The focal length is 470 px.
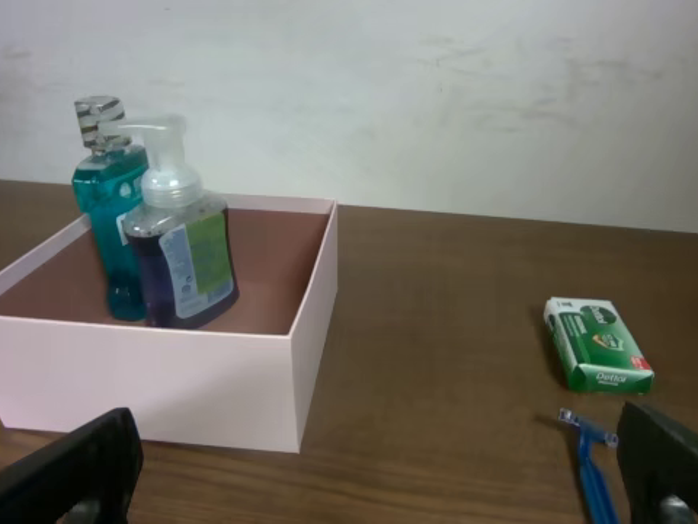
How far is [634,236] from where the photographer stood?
56.8 centimetres

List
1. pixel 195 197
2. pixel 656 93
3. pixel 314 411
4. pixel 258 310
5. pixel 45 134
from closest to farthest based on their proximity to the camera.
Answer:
pixel 314 411 → pixel 195 197 → pixel 258 310 → pixel 656 93 → pixel 45 134

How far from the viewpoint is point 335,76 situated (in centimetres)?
56.2

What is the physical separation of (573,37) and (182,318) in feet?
1.593

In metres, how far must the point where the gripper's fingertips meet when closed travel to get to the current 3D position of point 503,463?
0.232

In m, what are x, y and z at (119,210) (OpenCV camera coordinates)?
(-0.170, -0.039, 0.356)

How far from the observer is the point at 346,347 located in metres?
0.383

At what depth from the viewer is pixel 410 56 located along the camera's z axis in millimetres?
535

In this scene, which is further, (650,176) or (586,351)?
(650,176)

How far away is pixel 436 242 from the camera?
54.6cm

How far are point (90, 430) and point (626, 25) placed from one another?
0.592 m

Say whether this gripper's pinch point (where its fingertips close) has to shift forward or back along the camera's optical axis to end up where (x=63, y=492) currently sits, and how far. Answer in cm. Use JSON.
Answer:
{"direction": "back", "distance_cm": 1.9}

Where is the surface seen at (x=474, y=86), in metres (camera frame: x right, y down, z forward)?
(0.146, -0.203, 0.538)

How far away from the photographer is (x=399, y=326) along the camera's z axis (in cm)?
40.7

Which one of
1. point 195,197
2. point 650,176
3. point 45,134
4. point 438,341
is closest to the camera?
point 195,197

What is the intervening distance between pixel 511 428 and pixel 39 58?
0.696 metres

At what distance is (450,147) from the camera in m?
0.580

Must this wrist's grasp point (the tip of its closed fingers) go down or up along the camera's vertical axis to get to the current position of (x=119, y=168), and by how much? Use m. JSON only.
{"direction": "up", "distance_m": 0.103}

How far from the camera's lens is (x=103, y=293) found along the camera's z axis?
38.9cm

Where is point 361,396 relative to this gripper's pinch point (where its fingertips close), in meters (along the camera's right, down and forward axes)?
(0.006, 0.061, 0.242)

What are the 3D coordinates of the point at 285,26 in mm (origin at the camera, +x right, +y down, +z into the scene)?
(-72, -271, 544)

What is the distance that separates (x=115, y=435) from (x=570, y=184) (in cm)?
59.6

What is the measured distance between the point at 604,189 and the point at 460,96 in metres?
0.215

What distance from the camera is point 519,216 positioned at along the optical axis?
0.608 meters

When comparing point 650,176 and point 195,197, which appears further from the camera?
point 650,176

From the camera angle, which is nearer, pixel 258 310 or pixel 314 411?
pixel 314 411

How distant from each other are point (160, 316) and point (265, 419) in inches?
5.93
